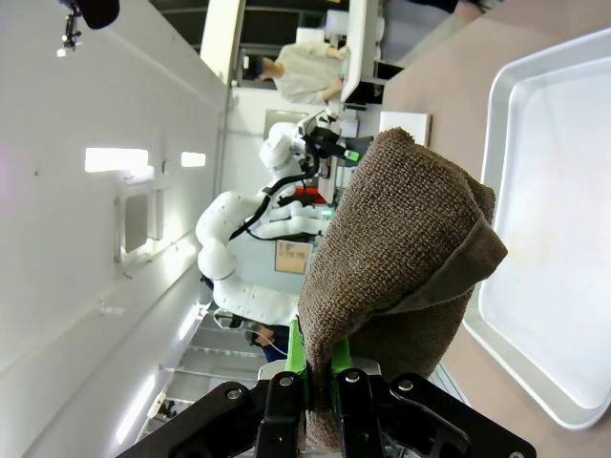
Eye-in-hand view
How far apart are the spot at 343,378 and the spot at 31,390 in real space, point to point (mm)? approx. 2346mm
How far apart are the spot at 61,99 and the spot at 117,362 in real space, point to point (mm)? approx. 2246mm
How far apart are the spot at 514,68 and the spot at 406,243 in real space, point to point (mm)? approx. 398mm
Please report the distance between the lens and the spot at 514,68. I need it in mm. approx. 349mm
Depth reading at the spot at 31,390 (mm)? approx. 1493mm
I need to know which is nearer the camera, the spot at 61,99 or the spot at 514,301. the spot at 514,301
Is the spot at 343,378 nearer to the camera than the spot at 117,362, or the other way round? the spot at 343,378
